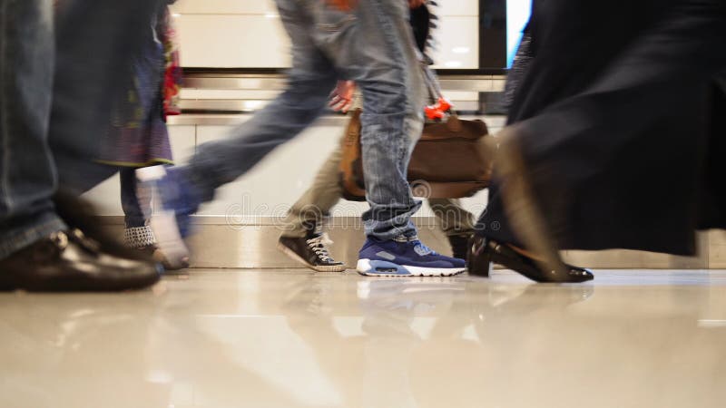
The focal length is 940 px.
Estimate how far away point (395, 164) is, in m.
2.428
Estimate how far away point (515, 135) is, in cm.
178.0
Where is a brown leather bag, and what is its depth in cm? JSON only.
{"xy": [429, 161], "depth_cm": 277.9}
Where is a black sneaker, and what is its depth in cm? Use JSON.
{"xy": [310, 252], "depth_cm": 274.7}
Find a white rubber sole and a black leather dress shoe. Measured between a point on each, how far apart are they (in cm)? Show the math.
White rubber sole: pixel (403, 270), depth ≈ 250.2 cm
Black leather dress shoe: pixel (516, 263), depth ≈ 213.7 cm
Gap across the image ≈ 24.5 cm
Depth gap = 250.2 − 213.7 = 36.5 cm
Distance = √(gap across the image² + depth gap²) = √(24.5² + 36.5²) = 44.0 cm
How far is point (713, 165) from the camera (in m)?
1.872
